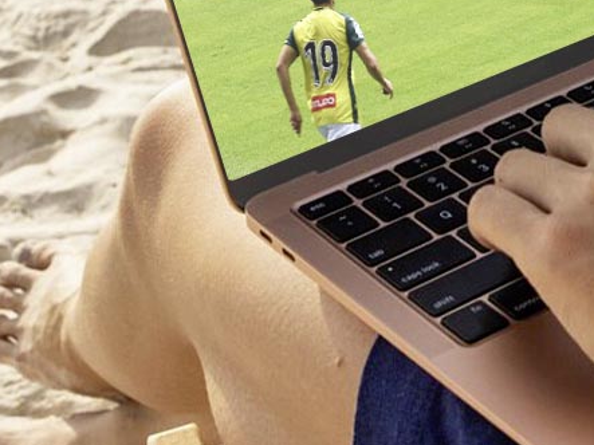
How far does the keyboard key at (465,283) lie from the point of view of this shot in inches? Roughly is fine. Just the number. 29
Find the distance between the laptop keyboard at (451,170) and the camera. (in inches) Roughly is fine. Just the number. 32
